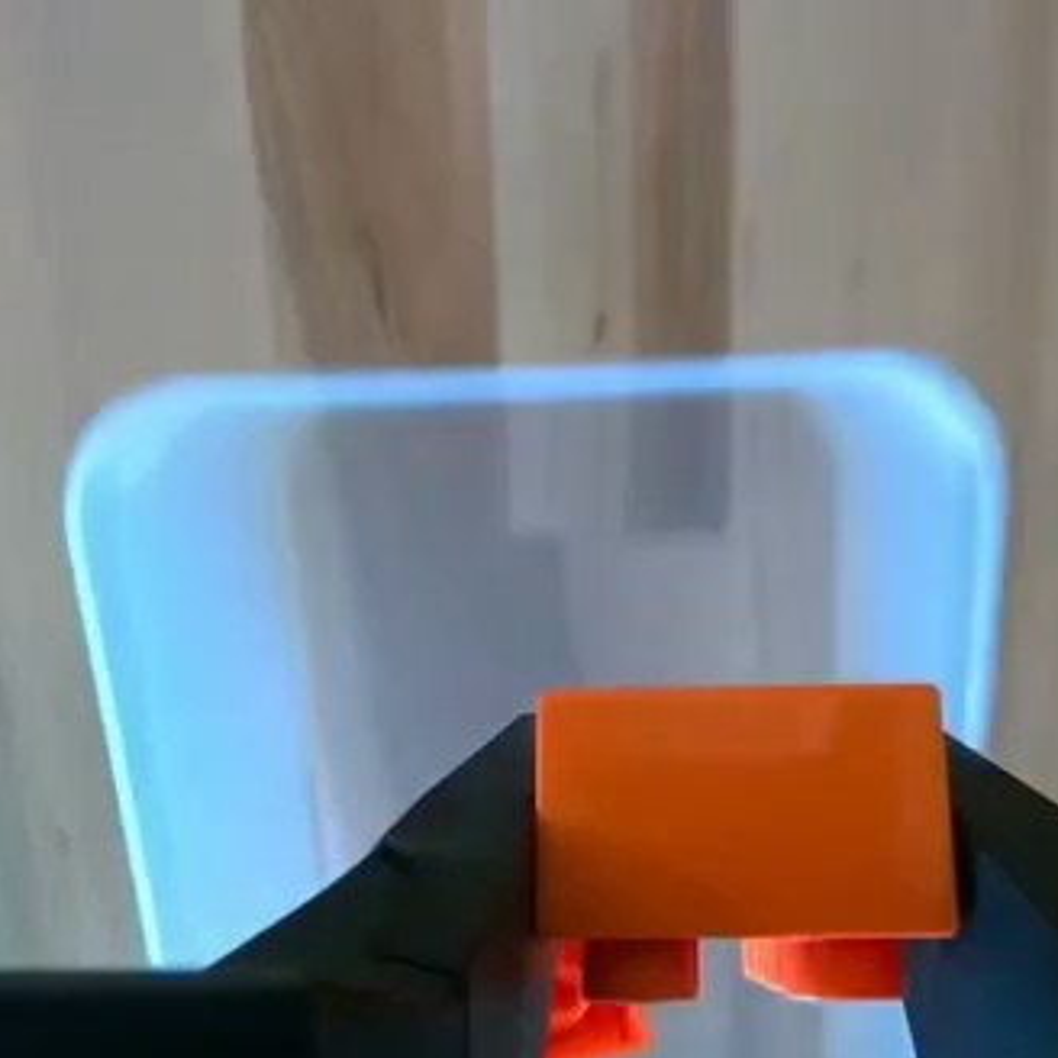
Actual length of the red block at (737, 804), please. Measure in centimetres. Use a full sentence. Measured end to end, the red block at (737, 804) is approximately 3.1 centimeters.
will need to grip the red block at (737, 804), how wide is it
Measure in centimetres. Use a full sentence. The physical width of the red block at (737, 804) comes out to 1.8 centimeters.
Camera-to-red block at (737, 804) range (centimetres)? Use a full sentence. Looking through the camera, the red block at (737, 804) is about 8.0 centimeters away.
